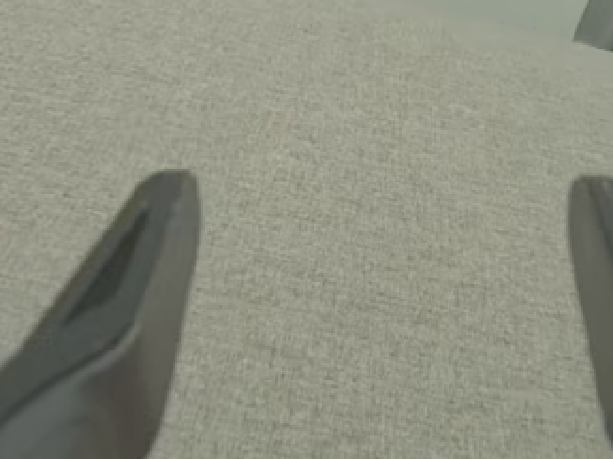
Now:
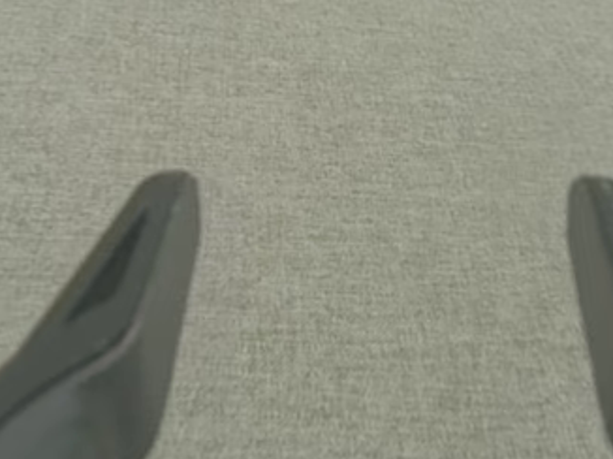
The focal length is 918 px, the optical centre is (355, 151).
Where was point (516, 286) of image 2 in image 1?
out of view
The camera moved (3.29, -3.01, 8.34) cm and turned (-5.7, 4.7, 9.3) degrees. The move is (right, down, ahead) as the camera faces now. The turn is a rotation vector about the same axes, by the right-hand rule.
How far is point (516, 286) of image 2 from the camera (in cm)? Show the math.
In image 1: out of view, so can't triangulate
Estimated depth ≈ 21.7 cm
